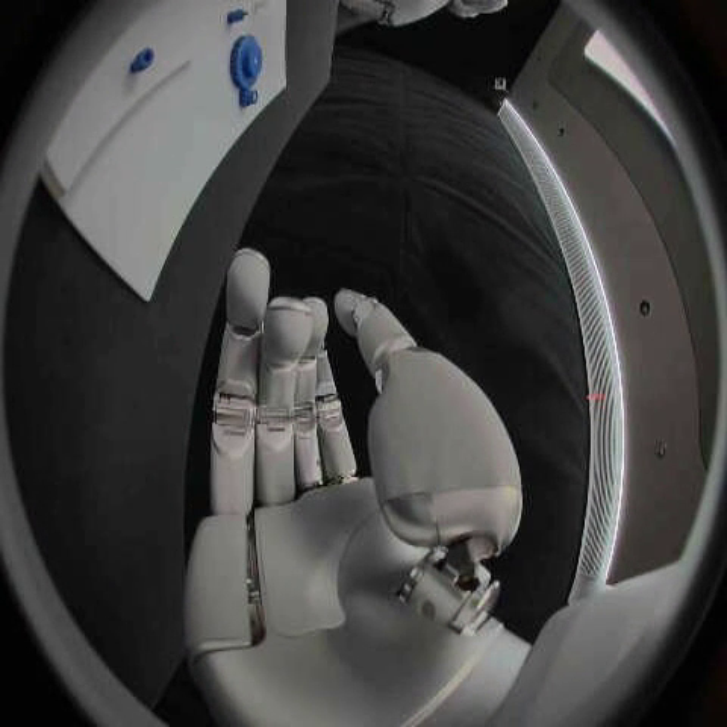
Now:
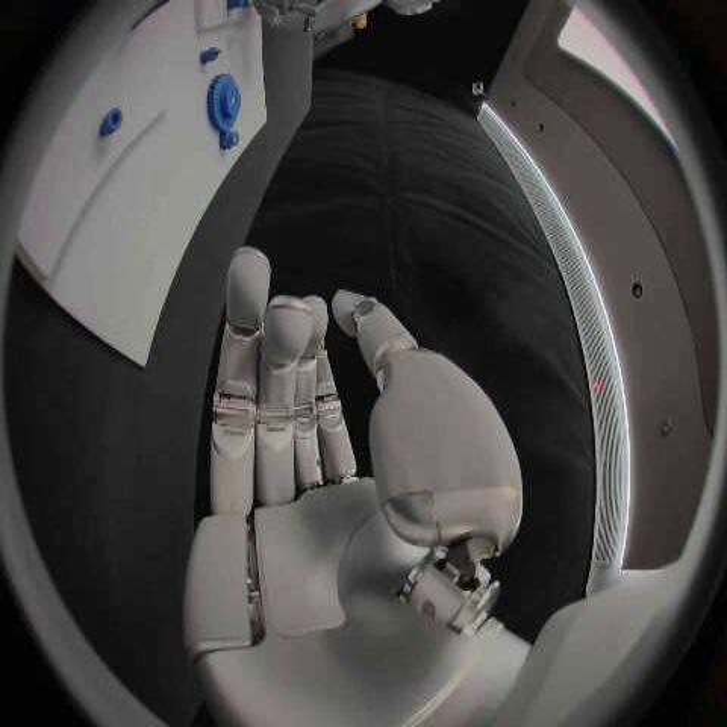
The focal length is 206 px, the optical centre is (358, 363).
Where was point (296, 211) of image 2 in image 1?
[308, 183]
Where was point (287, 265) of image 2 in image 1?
[296, 235]
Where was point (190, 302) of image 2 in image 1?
[196, 254]
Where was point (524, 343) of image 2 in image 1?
[529, 342]
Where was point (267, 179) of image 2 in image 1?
[282, 145]
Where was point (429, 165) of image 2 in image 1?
[445, 154]
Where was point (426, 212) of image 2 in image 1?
[439, 199]
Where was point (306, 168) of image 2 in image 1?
[321, 143]
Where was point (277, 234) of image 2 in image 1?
[288, 204]
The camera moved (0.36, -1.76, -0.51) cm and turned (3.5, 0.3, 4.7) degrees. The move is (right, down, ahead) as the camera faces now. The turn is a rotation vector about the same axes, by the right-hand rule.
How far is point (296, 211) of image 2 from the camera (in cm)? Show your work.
In image 1: (308, 183)
Lens distortion: too large to triangulate
Estimated depth ≈ 72.0 cm
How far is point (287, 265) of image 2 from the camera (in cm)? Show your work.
In image 1: (296, 235)
Lens distortion: too large to triangulate
Estimated depth ≈ 66.0 cm
